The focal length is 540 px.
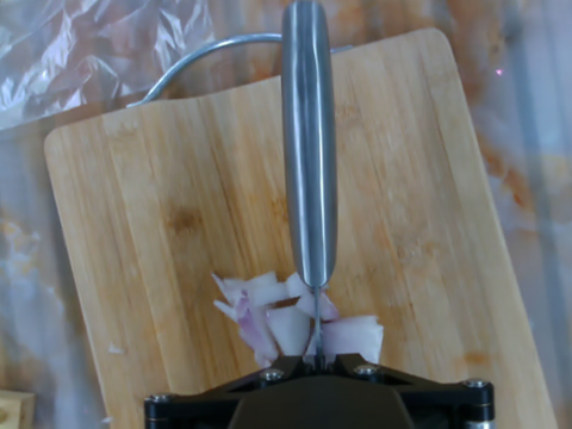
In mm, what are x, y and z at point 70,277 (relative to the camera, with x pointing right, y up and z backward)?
(-127, -37, -329)

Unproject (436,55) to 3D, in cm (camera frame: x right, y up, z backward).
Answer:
(8.3, 8.7, -29.2)

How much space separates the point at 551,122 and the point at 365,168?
0.366 ft

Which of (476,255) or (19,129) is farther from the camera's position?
(19,129)

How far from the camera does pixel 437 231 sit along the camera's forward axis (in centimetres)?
28.8

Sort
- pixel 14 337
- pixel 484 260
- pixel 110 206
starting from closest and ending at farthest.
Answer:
pixel 484 260
pixel 110 206
pixel 14 337

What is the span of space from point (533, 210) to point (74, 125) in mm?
265

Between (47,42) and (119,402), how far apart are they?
0.207 metres

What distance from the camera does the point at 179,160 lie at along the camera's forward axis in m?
0.307

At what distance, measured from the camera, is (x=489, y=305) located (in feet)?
0.932

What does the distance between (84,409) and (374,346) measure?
0.581 feet

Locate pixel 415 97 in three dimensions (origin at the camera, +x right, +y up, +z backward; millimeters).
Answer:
(71, 64, -292)

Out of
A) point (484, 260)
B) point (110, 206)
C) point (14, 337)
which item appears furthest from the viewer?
point (14, 337)

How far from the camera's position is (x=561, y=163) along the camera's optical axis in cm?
29.8

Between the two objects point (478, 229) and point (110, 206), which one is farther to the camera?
point (110, 206)

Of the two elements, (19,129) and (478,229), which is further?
(19,129)

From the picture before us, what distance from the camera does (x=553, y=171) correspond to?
11.77 inches

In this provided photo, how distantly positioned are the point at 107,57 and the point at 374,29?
0.156 metres

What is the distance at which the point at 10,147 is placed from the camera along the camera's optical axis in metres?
0.337

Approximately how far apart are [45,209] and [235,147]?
0.123 m

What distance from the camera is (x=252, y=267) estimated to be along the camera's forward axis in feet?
0.983

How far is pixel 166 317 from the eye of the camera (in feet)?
0.999

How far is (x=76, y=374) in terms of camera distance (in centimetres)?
32.7
